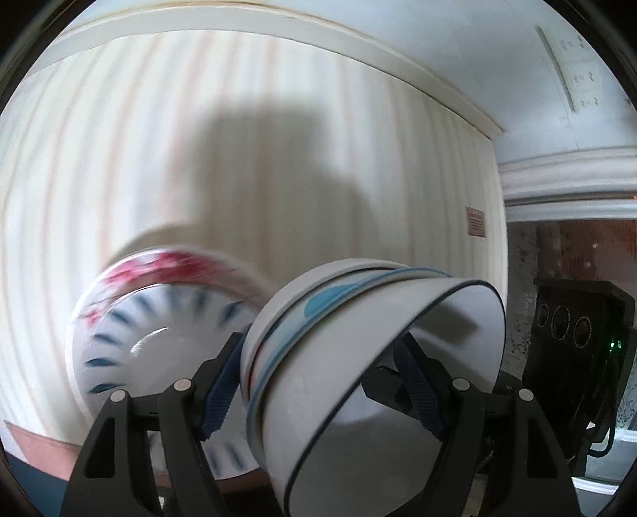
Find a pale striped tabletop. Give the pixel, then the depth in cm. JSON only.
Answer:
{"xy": [239, 139], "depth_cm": 19.5}

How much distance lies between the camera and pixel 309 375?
70 mm

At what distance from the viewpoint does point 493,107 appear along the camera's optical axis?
32.9cm

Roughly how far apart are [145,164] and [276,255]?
15.0cm

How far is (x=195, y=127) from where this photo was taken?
0.569 feet

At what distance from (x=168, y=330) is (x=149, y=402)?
0.12 m

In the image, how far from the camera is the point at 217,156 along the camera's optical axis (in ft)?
0.62

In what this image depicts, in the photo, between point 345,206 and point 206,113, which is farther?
point 345,206

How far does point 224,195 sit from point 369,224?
15.8 centimetres

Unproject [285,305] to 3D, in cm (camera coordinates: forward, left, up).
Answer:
(10.1, 1.4, -1.5)

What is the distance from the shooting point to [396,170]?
0.28 m

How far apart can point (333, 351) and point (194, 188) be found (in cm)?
18.4

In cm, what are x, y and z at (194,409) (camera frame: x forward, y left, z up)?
(6.5, 4.3, -4.8)

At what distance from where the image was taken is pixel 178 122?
0.17 meters

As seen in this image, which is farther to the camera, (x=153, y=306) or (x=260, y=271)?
(x=260, y=271)

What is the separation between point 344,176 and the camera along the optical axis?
0.25 meters

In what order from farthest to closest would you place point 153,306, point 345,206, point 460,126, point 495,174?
point 495,174, point 460,126, point 345,206, point 153,306

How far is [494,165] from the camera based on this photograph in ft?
1.44
